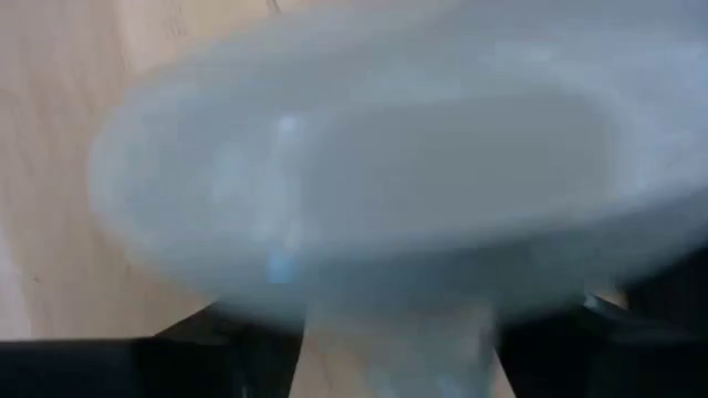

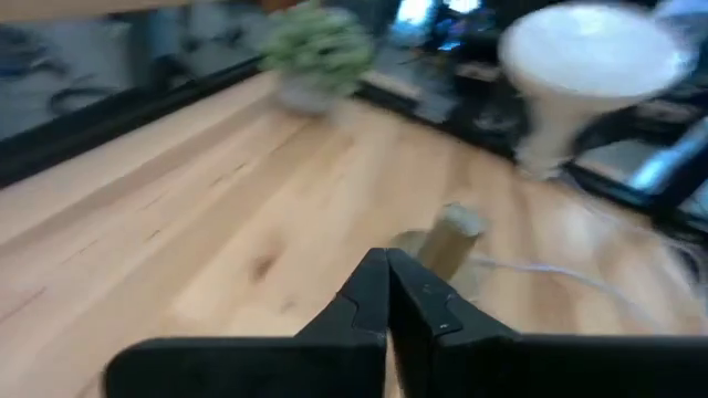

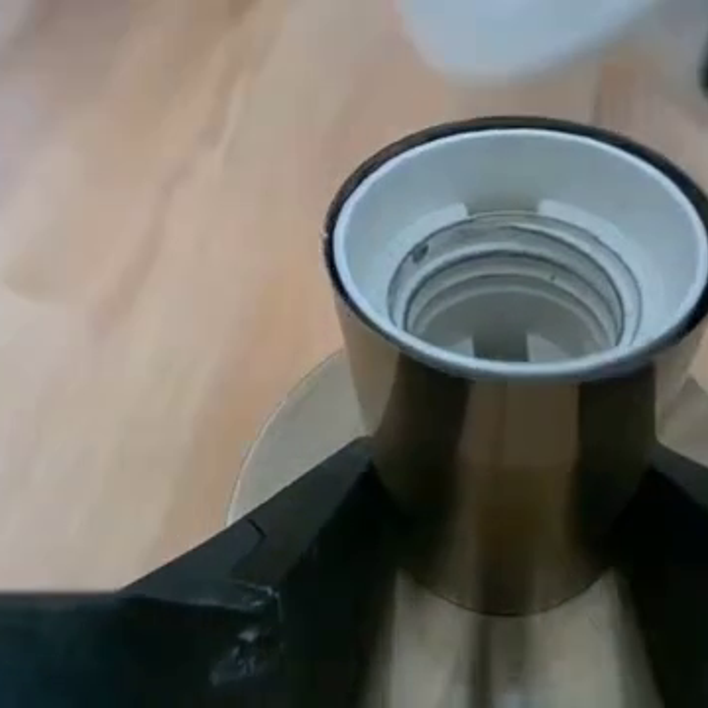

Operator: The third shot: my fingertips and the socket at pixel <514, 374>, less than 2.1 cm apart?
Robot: no
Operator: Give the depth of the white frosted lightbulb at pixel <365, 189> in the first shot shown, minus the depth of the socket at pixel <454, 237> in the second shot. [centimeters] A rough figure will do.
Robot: -21
